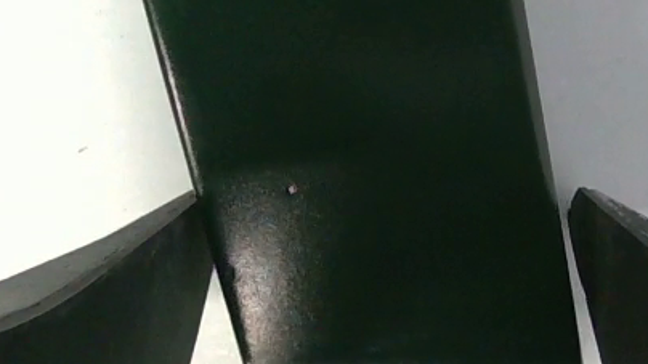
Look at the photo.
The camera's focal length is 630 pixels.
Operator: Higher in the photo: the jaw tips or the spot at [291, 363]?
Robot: the jaw tips
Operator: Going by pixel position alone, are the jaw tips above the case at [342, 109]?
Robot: no
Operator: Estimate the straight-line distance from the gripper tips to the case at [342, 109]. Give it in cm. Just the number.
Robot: 3.7
